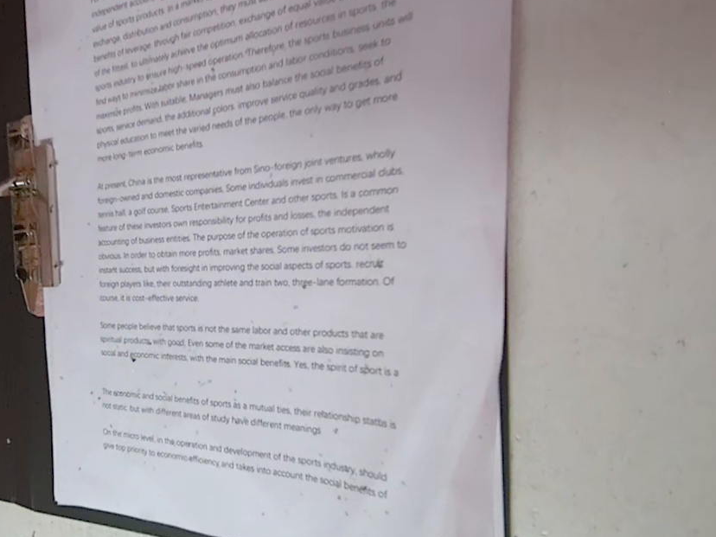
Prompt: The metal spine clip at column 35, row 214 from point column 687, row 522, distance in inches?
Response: Roughly 11.8 inches.

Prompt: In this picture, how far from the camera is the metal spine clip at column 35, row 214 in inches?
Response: Its depth is about 11.1 inches.

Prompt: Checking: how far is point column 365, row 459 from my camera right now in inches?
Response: I'd say 9.5 inches.

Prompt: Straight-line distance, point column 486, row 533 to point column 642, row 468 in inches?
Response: roughly 2.1 inches

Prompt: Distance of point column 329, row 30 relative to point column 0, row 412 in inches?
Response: I get 10.1 inches.

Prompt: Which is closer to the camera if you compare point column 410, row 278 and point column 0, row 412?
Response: Point column 410, row 278 is nearer.

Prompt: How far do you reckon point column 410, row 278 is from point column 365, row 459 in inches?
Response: Around 2.8 inches, point to point.

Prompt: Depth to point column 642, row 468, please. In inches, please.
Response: Roughly 8.7 inches.

